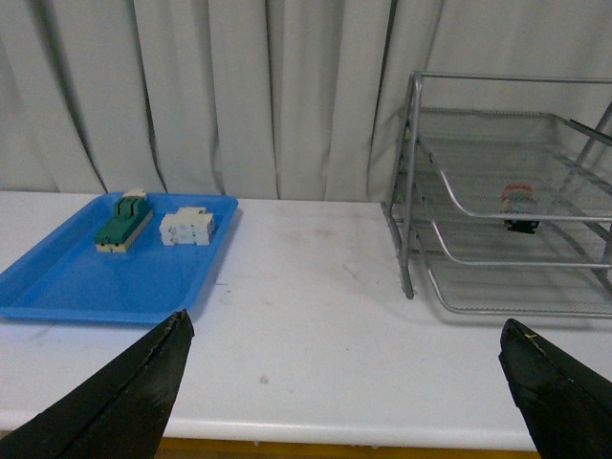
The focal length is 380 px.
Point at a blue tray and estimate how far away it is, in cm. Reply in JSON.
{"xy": [68, 278], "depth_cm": 53.5}
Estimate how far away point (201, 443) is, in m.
0.358
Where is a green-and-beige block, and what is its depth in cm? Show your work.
Position in the image: (123, 223)
Opposite edges: (112, 213), (139, 234)
Size in pixels = √((139 - 112)² + (234 - 213)²) = 34 px
Real size ≈ 5.9 cm
Distance from the camera = focal length · real size / size in pixels = 380 · 5.9 / 34 = 65.9 cm
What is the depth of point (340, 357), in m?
0.422
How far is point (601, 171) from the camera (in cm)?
55.7
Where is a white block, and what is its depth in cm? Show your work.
Position in the image: (188, 227)
Opposite edges: (160, 226), (213, 226)
Size in pixels = 213 - 160 = 53 px
Real size ≈ 8.3 cm
Distance from the camera = focal length · real size / size in pixels = 380 · 8.3 / 53 = 59.5 cm
